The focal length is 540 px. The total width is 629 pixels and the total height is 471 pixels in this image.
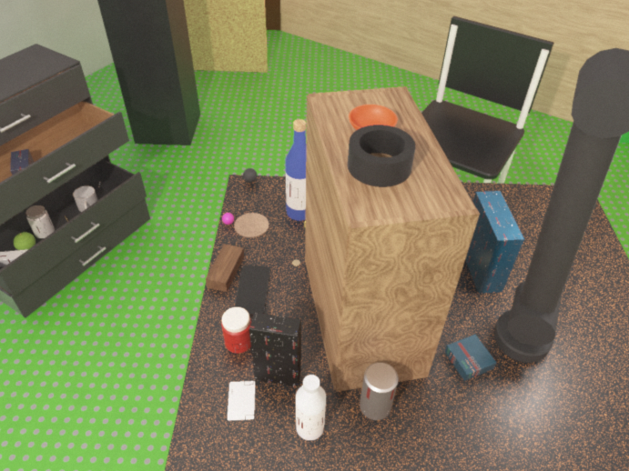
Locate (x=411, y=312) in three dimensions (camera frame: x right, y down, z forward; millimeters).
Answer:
(180, 142, 1001)

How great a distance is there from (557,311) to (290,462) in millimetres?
639

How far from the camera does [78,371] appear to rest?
200.0 cm

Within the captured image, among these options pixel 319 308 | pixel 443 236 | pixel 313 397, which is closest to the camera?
pixel 443 236

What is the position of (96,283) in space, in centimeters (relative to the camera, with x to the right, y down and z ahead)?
(-91.1, 20.0, 228.9)

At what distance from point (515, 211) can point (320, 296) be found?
71.3cm

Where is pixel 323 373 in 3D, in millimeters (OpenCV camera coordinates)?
(20, 302, 1195)

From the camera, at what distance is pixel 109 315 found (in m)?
2.17

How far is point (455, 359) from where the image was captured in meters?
1.20

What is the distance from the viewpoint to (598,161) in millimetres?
866

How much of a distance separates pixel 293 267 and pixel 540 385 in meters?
0.64

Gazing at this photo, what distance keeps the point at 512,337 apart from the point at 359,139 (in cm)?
63.5

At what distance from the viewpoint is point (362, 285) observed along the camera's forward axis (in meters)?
0.92

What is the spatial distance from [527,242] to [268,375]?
0.81 meters

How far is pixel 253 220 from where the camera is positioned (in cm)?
152.2

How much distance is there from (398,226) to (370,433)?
0.49 metres

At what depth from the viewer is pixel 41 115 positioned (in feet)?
6.71

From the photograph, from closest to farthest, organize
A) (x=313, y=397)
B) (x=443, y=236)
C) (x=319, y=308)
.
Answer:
1. (x=443, y=236)
2. (x=313, y=397)
3. (x=319, y=308)

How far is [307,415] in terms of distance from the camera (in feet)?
3.34

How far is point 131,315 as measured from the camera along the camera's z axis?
2.18 meters

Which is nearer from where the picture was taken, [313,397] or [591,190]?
[591,190]
